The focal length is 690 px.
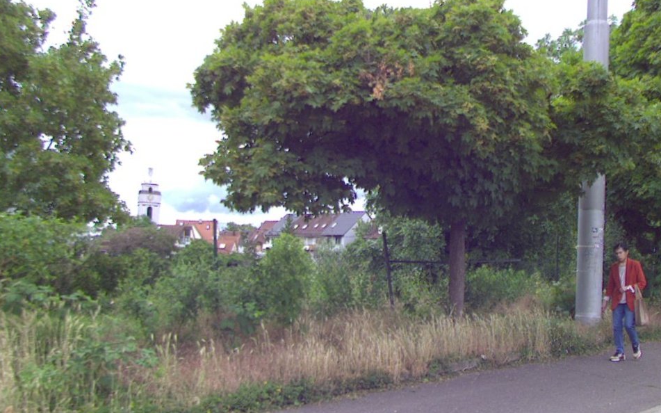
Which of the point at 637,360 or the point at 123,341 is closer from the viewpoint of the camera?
the point at 123,341

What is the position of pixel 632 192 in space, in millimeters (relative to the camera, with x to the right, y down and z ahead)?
(5602, -247, 12632)

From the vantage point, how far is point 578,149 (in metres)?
8.29

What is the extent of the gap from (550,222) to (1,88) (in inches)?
603

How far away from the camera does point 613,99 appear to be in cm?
820

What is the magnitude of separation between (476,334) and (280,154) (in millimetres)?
3619

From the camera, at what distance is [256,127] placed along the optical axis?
7037 mm

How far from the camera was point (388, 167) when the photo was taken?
25.3 ft

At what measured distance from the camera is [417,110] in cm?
615

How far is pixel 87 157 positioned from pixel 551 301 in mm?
8493

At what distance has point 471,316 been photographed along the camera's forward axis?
30.7 ft

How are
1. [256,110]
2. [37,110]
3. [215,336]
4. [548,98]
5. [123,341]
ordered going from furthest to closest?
[37,110] > [548,98] > [215,336] > [256,110] > [123,341]

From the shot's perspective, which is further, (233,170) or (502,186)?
(502,186)

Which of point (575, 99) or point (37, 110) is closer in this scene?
point (575, 99)

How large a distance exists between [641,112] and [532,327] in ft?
10.1

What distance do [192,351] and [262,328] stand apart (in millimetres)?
1214

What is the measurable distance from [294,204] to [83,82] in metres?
7.63

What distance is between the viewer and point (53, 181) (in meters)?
11.4

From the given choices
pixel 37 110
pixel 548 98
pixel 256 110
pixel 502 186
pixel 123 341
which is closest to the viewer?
pixel 123 341

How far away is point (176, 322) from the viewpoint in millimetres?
6948

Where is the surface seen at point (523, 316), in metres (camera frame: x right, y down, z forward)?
(2.70, 1.49, 9.50)

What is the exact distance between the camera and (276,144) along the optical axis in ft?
22.3

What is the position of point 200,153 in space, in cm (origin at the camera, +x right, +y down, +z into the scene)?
(-131, -52, 708)
